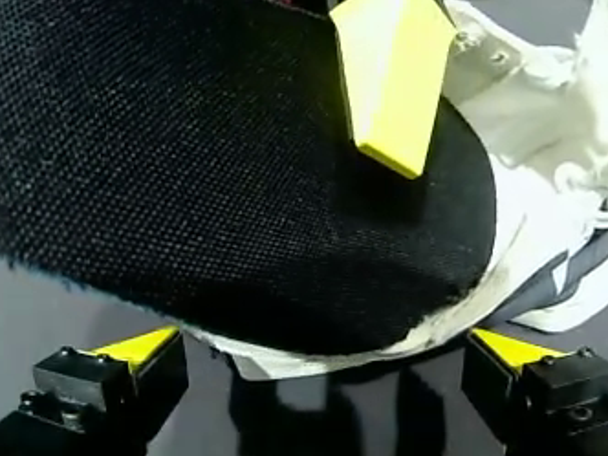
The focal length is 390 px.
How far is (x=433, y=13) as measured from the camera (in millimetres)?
75

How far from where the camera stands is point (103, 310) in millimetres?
201

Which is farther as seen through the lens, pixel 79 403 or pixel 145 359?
pixel 145 359

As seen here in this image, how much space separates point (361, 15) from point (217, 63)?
0.119 ft

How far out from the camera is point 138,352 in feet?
0.308

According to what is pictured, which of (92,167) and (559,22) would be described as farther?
(559,22)

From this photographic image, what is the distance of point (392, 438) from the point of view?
0.159 m

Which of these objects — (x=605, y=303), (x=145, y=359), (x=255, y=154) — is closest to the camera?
(x=255, y=154)

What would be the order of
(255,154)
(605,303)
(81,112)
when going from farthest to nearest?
(605,303) → (255,154) → (81,112)

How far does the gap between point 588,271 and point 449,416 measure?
0.096 m

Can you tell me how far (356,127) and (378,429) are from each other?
145 millimetres

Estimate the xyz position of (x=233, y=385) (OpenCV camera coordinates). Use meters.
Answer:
(-0.036, 0.078, 0.178)

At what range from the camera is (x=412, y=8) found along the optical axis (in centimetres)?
7.3

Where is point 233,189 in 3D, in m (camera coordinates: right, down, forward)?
(-0.012, -0.006, 0.066)

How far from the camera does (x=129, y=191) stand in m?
0.054

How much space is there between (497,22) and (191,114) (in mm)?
290

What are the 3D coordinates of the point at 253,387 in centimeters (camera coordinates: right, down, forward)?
(-2.6, 7.8, 17.7)

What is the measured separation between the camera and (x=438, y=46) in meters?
0.076

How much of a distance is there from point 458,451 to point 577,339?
0.084 metres

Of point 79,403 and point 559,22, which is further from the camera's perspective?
point 559,22

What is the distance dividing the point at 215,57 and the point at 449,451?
0.600 ft

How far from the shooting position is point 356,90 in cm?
7.6

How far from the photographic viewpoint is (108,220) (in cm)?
5.1
